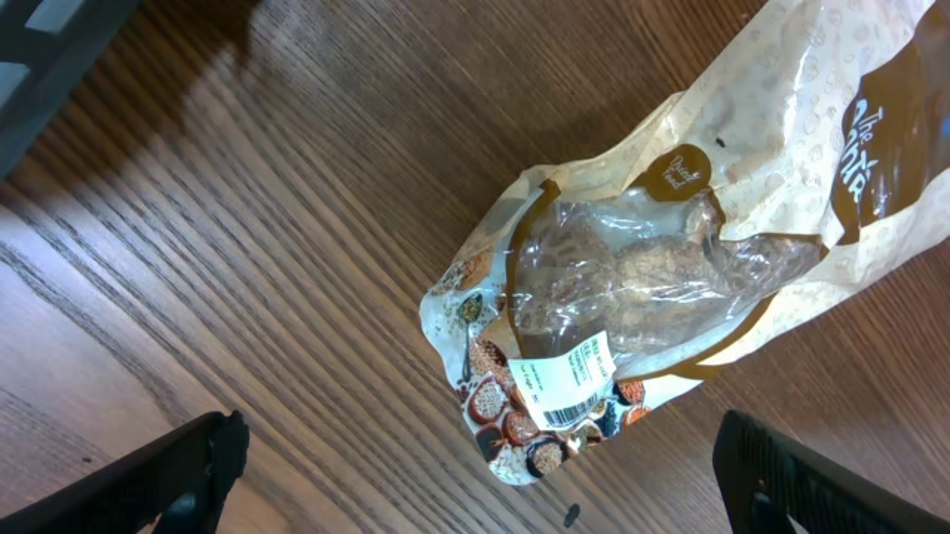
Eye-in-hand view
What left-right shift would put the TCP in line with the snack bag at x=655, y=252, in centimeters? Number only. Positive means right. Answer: 6.3
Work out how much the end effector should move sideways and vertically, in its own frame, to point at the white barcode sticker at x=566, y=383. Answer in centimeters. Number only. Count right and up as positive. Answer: [3.4, -4.8]
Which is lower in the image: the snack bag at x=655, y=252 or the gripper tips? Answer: The gripper tips
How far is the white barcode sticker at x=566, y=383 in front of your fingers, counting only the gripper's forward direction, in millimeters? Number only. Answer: 74
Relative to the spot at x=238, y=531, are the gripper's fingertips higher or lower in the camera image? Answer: Higher
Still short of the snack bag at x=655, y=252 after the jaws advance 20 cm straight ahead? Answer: No
